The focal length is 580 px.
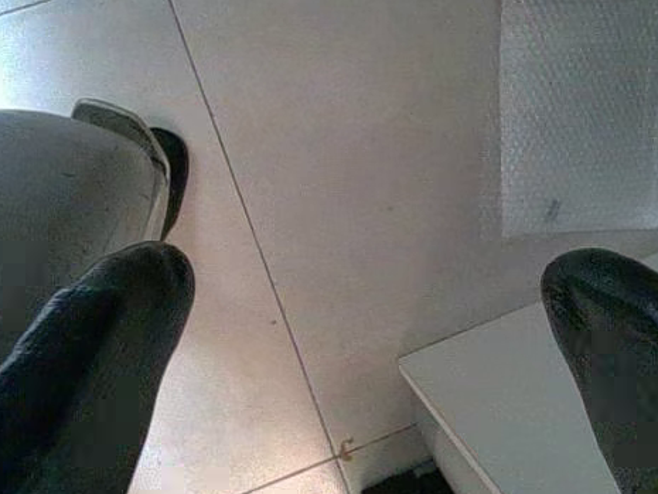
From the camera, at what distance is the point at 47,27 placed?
1.718 feet

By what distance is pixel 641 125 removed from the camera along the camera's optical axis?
0.617 meters

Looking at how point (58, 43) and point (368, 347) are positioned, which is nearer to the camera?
point (58, 43)

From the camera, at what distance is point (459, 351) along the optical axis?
2.103 feet

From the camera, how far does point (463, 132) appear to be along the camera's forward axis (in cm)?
60.2

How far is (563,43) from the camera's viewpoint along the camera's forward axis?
587 mm

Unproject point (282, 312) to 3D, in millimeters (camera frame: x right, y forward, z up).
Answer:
(-51, 634, -71)

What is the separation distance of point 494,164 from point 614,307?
0.558 meters

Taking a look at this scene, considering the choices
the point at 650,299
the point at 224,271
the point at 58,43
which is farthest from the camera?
the point at 224,271

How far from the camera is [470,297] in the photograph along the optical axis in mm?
652

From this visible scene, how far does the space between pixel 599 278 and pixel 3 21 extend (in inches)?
23.31

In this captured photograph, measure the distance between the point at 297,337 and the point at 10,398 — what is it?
1.935 feet

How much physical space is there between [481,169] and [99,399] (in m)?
0.588

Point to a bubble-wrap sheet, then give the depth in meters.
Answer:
(617, 106), 0.609 meters

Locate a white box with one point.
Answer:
(532,432)

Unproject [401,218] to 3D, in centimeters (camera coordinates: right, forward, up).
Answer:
(7.8, 62.1, 3.1)

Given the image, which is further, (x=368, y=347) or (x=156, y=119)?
(x=368, y=347)

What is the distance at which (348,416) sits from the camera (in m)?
0.681

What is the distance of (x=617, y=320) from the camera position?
8.1 centimetres
